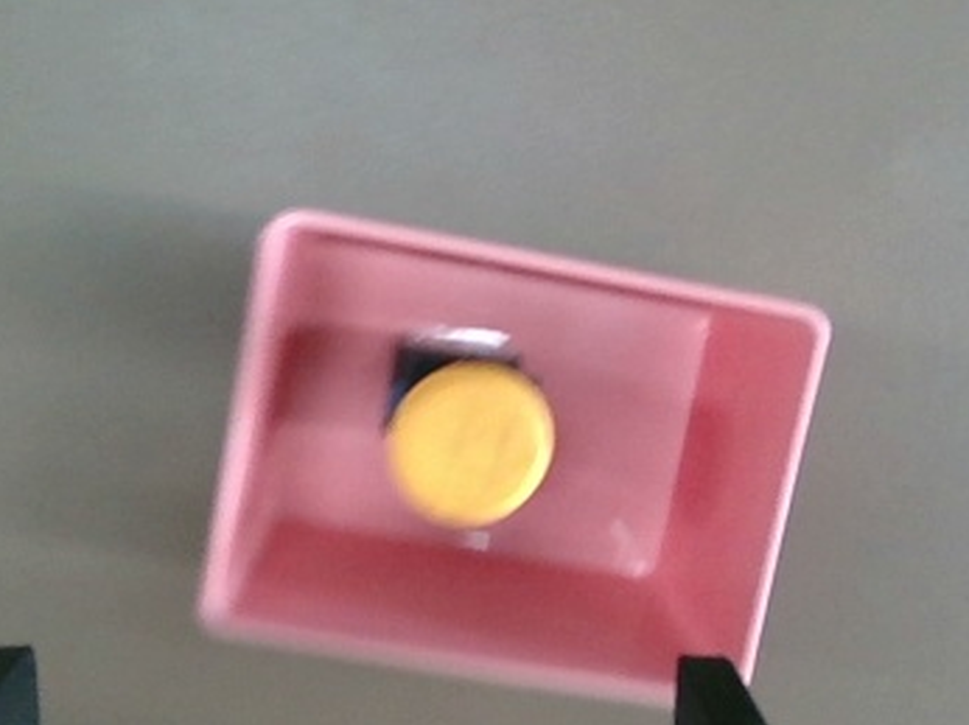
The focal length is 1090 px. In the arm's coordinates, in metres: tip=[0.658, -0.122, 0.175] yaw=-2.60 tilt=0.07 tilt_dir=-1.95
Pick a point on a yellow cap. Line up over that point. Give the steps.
Yellow cap: pixel (469, 443)
Going straight down, the gripper lands at: (369, 436)
Error right in the picture: about 0.024 m
Error up in the picture: about 0.015 m
Picture right, in the arm's axes = (cos(yaw), sin(yaw)) = (cos(-2.60), sin(-2.60)) = (-0.857, -0.516)
Picture up, in the arm's axes = (-sin(yaw), cos(yaw)) = (0.516, -0.857)
Move = error right * picture right + error up * picture up = 0.024 * (-0.857, -0.516) + 0.015 * (0.516, -0.857) = (-0.013, -0.025) m
Goal = tip + move = (0.658, -0.122) + (-0.013, -0.025) = (0.645, -0.147) m
Distance to move = sqrt((-0.013)^2 + (-0.025)^2) = 0.028 m
Lined up before moving (within 0.02 m)? 0.028 >= 0.02, so no
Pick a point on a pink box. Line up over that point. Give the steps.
Pink box: pixel (765, 452)
Going straight down, the gripper lands at: (369, 436)
Error right in the picture: about 0.108 m
Error up in the picture: about 0.004 m
Picture right, in the arm's axes = (cos(yaw), sin(yaw)) = (cos(-2.60), sin(-2.60)) = (-0.857, -0.516)
Picture up, in the arm's axes = (-sin(yaw), cos(yaw)) = (0.516, -0.857)
Move = error right * picture right + error up * picture up = 0.108 * (-0.857, -0.516) + 0.004 * (0.516, -0.857) = (-0.090, -0.059) m
Goal = tip + move = (0.658, -0.122) + (-0.090, -0.059) = (0.568, -0.181) m
Distance to move = sqrt((-0.090)^2 + (-0.059)^2) = 0.108 m
Lined up before moving (within 0.02 m)? 0.108 >= 0.02, so no
